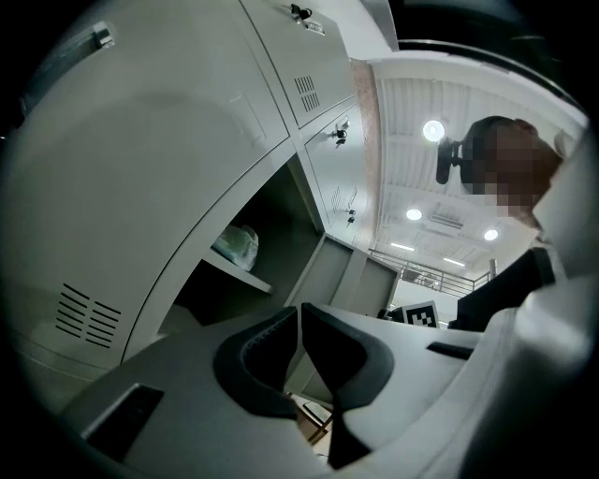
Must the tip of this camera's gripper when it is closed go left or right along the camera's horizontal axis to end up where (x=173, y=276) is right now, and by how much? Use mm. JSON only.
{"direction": "left", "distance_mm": 148}

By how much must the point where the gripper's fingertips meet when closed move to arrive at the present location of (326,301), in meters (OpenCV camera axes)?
(0.057, 0.111, 0.236)

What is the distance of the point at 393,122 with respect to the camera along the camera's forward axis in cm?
241.3

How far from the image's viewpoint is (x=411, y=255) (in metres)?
4.70

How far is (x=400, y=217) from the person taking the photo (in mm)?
4435

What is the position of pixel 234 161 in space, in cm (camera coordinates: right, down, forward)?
(-8.0, -9.3, 14.8)

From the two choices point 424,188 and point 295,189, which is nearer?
point 295,189

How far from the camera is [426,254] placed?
448.9 cm

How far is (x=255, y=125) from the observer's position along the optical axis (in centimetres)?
15.1

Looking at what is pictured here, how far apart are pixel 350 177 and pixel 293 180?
300 mm

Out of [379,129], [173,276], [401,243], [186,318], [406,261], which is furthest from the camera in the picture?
[401,243]

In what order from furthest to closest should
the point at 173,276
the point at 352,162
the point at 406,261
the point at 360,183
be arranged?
1. the point at 406,261
2. the point at 360,183
3. the point at 352,162
4. the point at 173,276

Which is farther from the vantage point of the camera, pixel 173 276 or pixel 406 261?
pixel 406 261

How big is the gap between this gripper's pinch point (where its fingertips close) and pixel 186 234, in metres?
0.14

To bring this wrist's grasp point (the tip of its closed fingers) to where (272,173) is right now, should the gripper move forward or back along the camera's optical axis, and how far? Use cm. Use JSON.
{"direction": "forward", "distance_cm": 9.2}

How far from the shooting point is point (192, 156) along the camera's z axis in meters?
0.11

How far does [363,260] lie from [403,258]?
5.72 meters

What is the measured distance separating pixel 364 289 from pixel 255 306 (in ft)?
1.01

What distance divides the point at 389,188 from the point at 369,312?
4820 millimetres

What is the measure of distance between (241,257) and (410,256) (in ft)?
20.46

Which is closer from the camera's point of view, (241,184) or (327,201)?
(241,184)

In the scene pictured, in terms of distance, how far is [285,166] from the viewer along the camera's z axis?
26.0 centimetres

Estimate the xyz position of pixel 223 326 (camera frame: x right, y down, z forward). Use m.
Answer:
(-0.043, 0.049, 0.065)

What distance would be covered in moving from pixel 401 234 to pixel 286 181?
6092mm

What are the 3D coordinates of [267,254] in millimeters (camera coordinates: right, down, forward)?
(-109, 53, 445)

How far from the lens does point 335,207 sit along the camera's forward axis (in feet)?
1.42

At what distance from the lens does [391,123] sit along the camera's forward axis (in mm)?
2465
